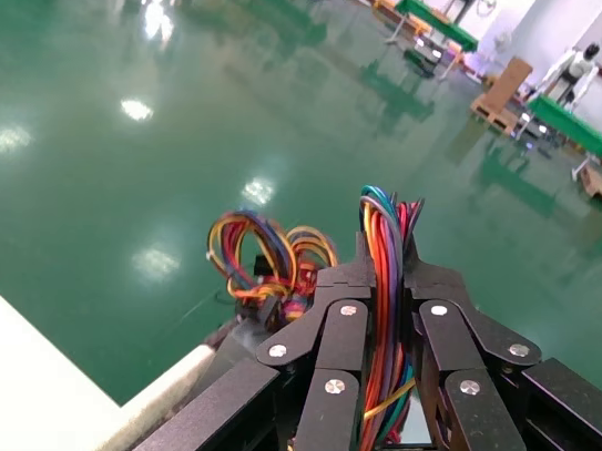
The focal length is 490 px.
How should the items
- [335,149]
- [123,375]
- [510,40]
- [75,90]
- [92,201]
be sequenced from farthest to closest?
1. [510,40]
2. [335,149]
3. [75,90]
4. [92,201]
5. [123,375]

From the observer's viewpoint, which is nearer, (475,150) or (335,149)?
(335,149)

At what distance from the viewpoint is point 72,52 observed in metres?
2.622

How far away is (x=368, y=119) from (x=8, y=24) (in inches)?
88.84

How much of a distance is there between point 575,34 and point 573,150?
142.2cm

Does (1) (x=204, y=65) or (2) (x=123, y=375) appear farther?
(1) (x=204, y=65)

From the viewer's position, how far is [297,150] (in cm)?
284.3

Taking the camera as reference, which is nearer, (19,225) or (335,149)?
(19,225)

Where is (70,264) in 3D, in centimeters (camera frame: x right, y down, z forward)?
(-72.9, 12.6, 162.1)

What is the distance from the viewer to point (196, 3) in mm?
3987

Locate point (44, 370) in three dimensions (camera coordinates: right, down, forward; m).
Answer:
(-0.357, 0.204, 0.710)

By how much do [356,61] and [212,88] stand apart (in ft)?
6.851

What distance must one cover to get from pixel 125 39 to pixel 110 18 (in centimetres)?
25.3

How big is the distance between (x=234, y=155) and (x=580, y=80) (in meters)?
4.750

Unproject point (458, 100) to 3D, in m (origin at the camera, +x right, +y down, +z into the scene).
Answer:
(1.733, -1.377, 5.197)

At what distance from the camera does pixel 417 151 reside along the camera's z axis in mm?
3656

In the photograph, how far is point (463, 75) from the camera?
19.764ft

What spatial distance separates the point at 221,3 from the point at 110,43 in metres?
1.668

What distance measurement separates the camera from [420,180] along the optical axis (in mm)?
3280

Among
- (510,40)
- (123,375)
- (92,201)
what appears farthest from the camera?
(510,40)

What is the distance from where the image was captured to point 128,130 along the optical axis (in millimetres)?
2297

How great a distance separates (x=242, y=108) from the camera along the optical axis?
2948 millimetres

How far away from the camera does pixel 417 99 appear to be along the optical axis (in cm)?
462.5
